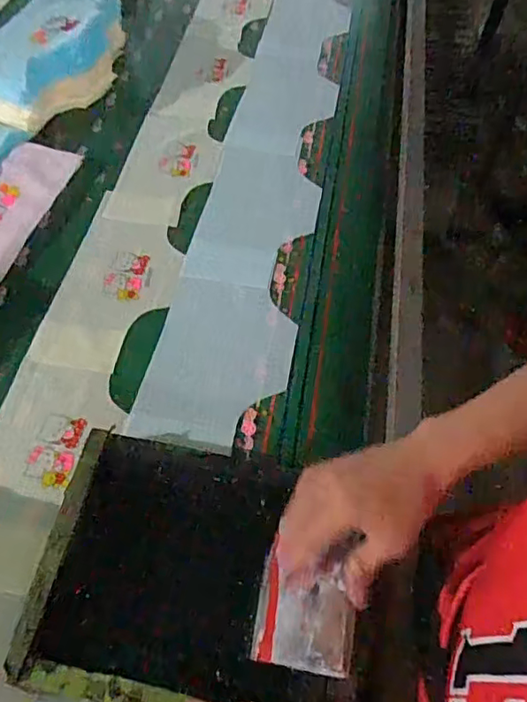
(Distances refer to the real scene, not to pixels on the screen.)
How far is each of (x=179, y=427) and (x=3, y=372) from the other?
0.234 m

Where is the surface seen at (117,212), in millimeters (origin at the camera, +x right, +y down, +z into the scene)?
(-212, -200, 785)

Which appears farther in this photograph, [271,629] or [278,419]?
[278,419]

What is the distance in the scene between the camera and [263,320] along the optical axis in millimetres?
700

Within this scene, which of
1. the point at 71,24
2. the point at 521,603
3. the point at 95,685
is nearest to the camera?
the point at 521,603

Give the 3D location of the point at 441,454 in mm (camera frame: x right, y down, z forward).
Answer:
(145, 84, 458)

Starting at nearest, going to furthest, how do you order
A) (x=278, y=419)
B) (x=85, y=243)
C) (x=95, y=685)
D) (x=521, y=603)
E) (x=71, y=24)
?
(x=521, y=603) → (x=95, y=685) → (x=278, y=419) → (x=85, y=243) → (x=71, y=24)

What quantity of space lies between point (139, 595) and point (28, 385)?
0.281 metres

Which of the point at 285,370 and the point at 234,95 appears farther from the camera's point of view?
the point at 234,95

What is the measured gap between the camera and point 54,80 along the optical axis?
0.902 meters

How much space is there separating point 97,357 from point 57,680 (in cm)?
33.6

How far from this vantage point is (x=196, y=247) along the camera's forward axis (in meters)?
0.764

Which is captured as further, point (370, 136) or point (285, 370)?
point (370, 136)

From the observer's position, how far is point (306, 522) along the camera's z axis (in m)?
0.468

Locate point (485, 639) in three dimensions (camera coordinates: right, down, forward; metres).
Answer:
(0.149, 0.193, 0.378)

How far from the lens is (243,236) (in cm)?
76.6

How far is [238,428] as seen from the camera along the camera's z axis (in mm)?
616

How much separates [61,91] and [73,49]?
69 millimetres

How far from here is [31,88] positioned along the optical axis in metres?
0.843

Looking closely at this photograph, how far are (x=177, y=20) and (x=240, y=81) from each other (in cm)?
29.2

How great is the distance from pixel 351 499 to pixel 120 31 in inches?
36.61

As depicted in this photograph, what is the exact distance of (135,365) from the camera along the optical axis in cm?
66.1

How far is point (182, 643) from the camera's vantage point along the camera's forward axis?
18.74 inches
